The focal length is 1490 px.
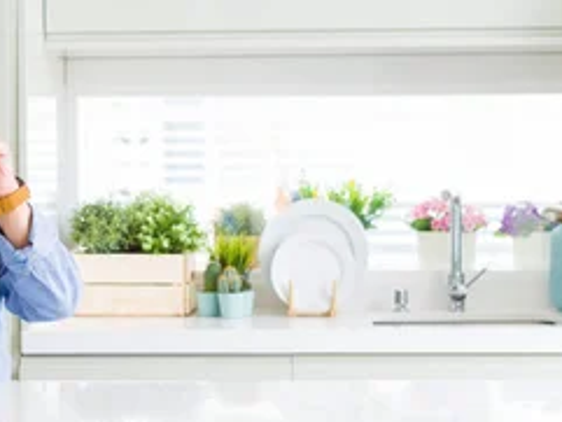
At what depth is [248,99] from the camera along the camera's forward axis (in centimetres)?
384

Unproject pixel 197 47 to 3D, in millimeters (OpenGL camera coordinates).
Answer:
(-194, 377, -3438)

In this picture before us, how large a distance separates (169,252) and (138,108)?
527 mm

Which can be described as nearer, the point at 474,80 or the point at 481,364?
the point at 481,364

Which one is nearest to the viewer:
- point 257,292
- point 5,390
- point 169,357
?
point 5,390

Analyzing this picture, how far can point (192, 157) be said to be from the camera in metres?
3.85

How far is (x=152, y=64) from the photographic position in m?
3.77

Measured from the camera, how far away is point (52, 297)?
2109 millimetres

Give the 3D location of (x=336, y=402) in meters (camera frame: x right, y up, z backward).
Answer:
(0.07, -0.22, -1.75)

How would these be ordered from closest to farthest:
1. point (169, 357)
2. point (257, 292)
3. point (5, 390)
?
1. point (5, 390)
2. point (169, 357)
3. point (257, 292)

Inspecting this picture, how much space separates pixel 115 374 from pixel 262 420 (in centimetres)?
153

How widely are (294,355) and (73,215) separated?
0.73 meters

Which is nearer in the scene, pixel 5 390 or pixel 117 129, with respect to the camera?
pixel 5 390

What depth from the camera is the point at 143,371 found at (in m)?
3.13

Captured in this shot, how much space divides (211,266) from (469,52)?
879 millimetres

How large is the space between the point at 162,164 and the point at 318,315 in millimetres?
655

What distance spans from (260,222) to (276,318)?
403mm

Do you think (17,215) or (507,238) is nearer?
(17,215)

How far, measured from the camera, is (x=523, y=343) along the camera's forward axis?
3.14 m

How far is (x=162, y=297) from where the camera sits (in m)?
3.39

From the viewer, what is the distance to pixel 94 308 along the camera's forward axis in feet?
11.0

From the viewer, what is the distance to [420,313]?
3.67m

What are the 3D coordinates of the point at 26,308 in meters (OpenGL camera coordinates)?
(-0.36, -0.14, -2.12)
